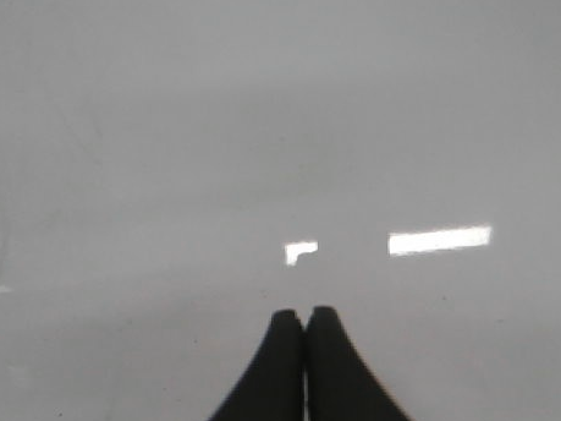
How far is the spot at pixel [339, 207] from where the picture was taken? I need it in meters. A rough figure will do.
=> around 0.19 m
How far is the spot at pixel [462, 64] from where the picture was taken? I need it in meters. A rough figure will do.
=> around 0.18 m
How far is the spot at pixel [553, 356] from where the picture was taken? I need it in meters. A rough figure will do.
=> around 0.18 m
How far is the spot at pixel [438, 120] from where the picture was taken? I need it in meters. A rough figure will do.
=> around 0.18 m
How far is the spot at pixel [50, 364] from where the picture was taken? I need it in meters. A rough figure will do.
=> around 0.20 m
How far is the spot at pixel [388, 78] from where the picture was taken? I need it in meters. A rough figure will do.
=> around 0.18 m
